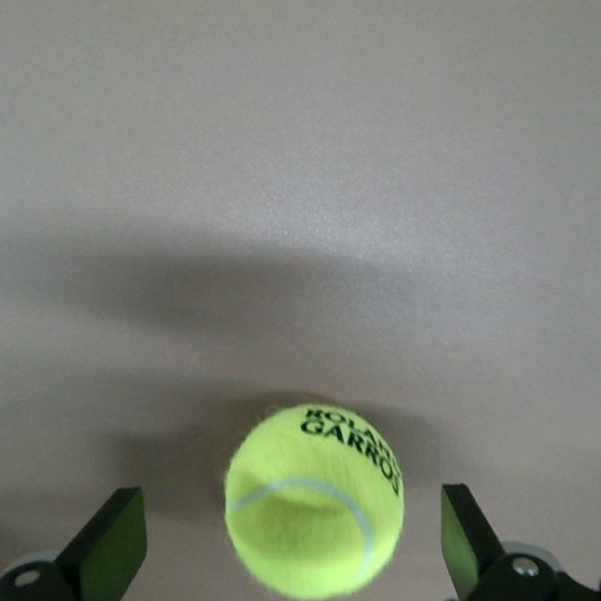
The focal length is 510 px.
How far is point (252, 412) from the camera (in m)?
0.22
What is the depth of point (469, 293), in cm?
22.0
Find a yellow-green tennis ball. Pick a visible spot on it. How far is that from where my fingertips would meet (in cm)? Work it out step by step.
Where the fingertips would meet: at (293, 497), depth ≈ 16.4 cm
Yellow-green tennis ball: at (315, 499), depth ≈ 16.6 cm
Forward = object depth - fingertip depth = 16.6 - 16.4 = 0.2 cm
Right of the fingertips ≈ 0.7 cm
Down from the fingertips ≈ 0.2 cm
Straight-line distance = √(forward² + right² + down²) = √(0.2² + 0.7² + 0.2²) = 0.8 cm
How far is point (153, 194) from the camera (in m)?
0.21
